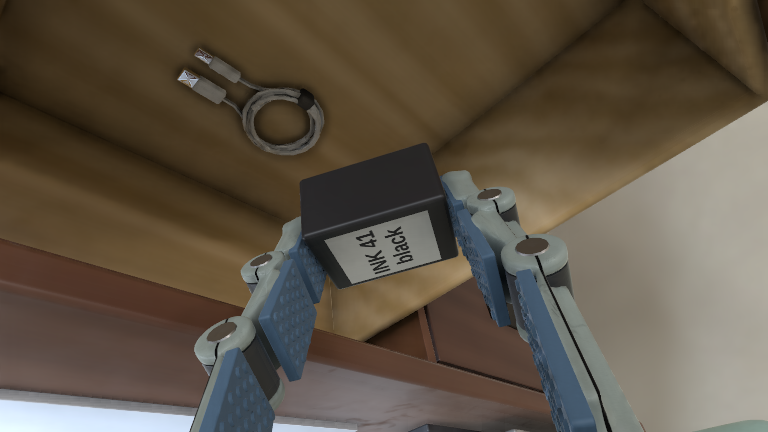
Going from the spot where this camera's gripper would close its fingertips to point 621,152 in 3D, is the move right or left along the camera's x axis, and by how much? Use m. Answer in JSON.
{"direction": "right", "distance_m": 0.169}

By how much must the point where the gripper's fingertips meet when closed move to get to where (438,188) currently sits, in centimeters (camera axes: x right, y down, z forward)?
(2.0, -2.0, -1.1)

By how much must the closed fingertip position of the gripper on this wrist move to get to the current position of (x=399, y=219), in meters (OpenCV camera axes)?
(0.006, -0.009, -0.010)

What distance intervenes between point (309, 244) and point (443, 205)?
0.052 meters

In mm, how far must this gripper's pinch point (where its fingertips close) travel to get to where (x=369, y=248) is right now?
6

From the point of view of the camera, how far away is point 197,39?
328 millimetres

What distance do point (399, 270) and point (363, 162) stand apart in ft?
0.159

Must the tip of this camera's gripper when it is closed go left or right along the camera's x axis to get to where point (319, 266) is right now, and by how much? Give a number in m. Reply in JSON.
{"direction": "left", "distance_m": 0.026}

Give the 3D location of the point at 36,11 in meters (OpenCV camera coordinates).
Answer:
(-0.237, -0.140, 0.297)

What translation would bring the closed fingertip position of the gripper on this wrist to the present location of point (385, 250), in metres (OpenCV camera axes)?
(0.001, 0.004, 0.004)

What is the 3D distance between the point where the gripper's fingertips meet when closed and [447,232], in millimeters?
26

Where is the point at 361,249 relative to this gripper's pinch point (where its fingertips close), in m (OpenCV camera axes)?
(-0.008, 0.003, 0.001)

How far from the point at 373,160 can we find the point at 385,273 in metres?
0.048

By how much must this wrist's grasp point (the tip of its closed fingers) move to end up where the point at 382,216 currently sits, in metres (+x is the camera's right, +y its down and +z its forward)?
(0.000, -0.010, -0.011)

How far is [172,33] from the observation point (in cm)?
32.2

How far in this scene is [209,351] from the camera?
111 mm

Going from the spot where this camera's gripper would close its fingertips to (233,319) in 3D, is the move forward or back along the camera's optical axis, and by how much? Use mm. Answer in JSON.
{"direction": "back", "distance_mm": 48}

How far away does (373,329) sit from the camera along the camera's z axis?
0.416 m

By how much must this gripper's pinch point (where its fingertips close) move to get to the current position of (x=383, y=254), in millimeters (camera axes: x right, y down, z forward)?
(0, 6, 6)

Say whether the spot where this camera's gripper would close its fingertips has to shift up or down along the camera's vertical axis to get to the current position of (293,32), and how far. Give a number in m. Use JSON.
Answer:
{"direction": "up", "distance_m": 0.151}
